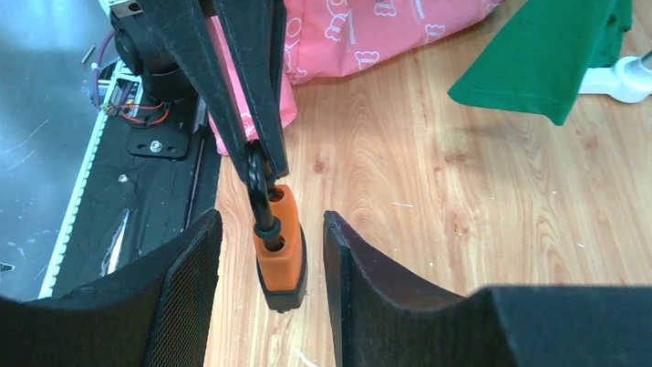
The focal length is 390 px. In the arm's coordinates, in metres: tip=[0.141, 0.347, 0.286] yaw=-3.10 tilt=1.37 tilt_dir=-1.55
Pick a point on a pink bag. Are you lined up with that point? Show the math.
Pink bag: pixel (377, 2)
Where the gripper would land if lowered vertically: (273, 220)
Offset right in the picture ≈ 0.128 m
Offset up in the picture ≈ 0.357 m
Picture right, in the arm's axes = (cos(yaw), sin(yaw)) = (cos(-3.10), sin(-3.10)) = (-0.999, -0.042)
Picture up, in the arm's axes = (-sin(yaw), cos(yaw)) = (0.042, -0.999)
Move = offset right * picture right + offset up * picture up = 0.128 * (-0.999, -0.042) + 0.357 * (0.042, -0.999) = (-0.113, -0.362) m
New position = tip + move = (0.141, 0.347) + (-0.113, -0.362) = (0.028, -0.015) m
Length of the move = sqrt((-0.113)^2 + (-0.362)^2) = 0.379 m
Lined up (within 0.02 m)? 0.379 >= 0.02, so no
